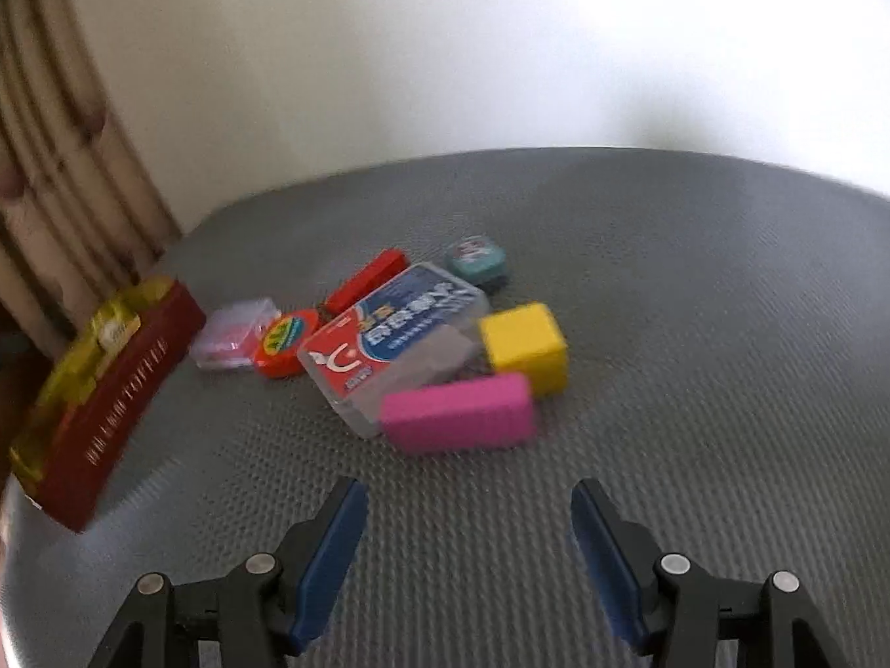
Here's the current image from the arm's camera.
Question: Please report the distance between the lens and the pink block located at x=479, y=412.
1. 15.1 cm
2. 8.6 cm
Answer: 1

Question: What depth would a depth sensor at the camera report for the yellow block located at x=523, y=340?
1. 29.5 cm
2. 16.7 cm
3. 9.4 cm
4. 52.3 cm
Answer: 2

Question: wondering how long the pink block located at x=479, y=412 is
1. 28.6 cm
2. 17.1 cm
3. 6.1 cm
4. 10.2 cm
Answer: 3

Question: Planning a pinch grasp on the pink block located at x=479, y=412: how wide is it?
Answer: 2.7 cm

